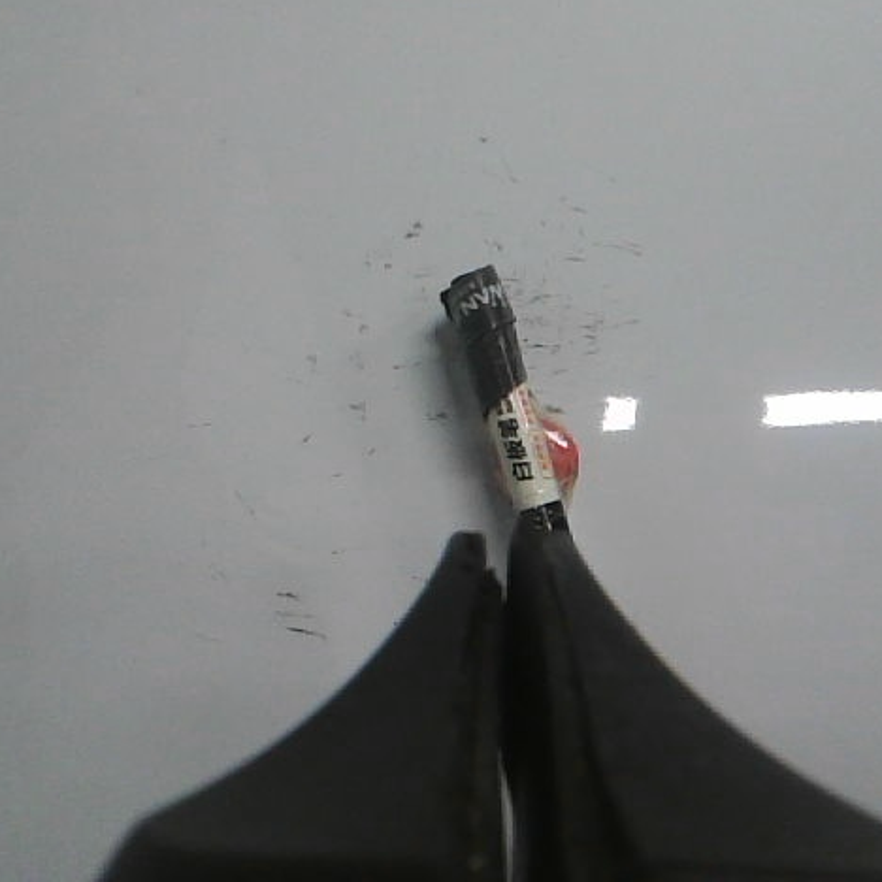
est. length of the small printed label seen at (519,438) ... 3.4 centimeters
